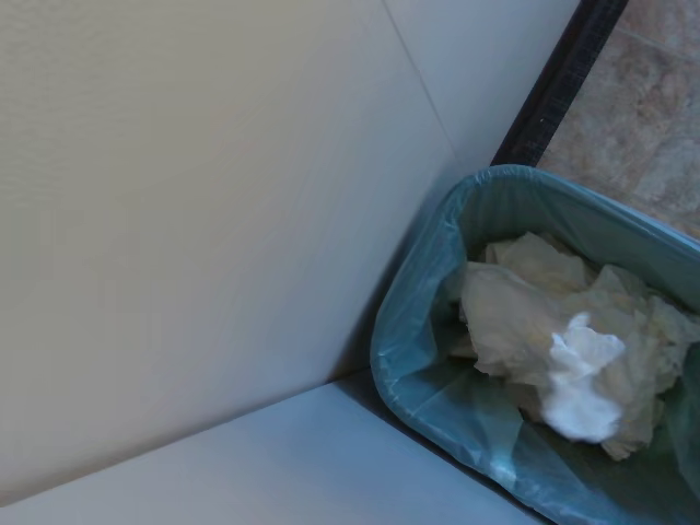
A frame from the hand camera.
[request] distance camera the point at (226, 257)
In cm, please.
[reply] 30.0 cm.
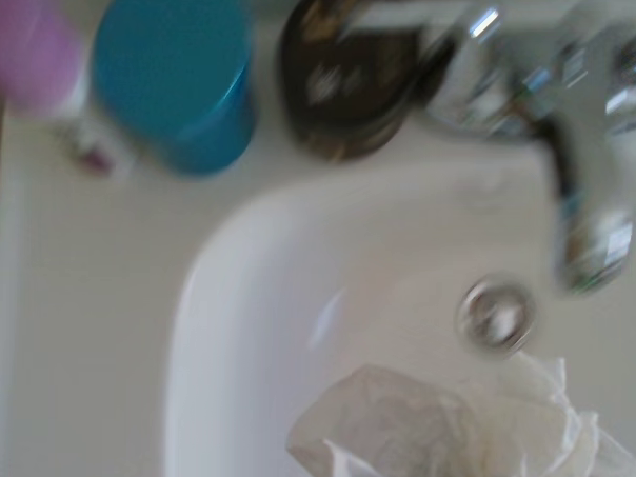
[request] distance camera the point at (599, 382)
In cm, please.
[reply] 51.6 cm.
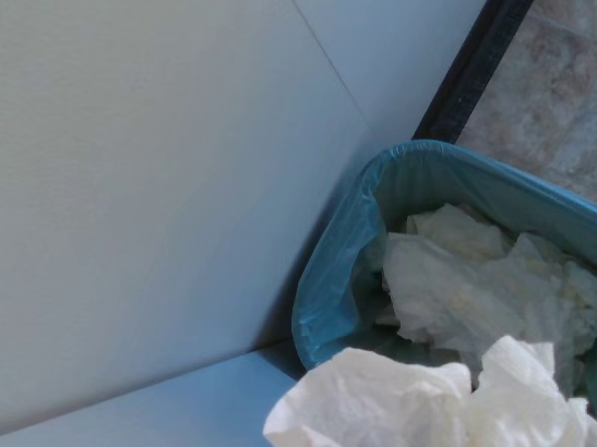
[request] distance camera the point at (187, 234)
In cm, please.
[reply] 37.7 cm.
